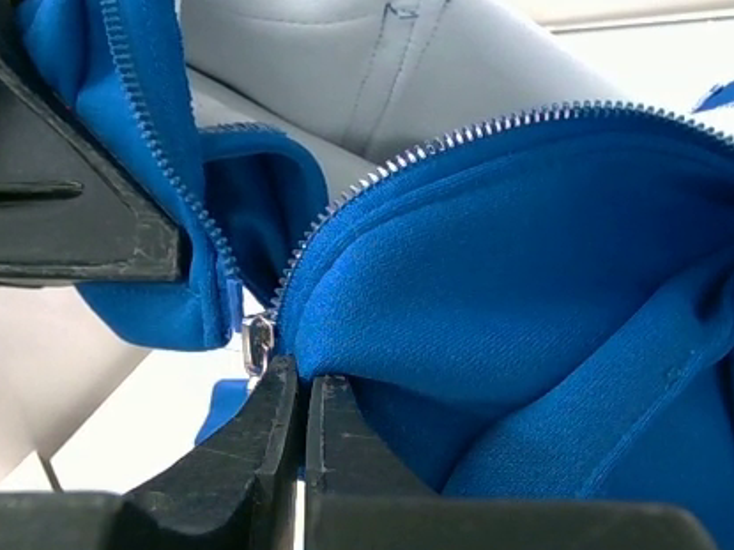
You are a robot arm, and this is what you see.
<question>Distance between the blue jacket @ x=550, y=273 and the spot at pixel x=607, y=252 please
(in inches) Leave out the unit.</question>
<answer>0.6</answer>
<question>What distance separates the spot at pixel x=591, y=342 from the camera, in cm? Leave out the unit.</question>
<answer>15.6</answer>
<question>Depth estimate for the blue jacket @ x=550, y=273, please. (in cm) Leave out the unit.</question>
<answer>15.6</answer>
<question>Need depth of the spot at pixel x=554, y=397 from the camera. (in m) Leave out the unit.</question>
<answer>0.146</answer>
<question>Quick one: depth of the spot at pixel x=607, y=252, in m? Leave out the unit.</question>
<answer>0.160</answer>
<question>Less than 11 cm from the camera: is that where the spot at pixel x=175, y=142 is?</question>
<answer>no</answer>
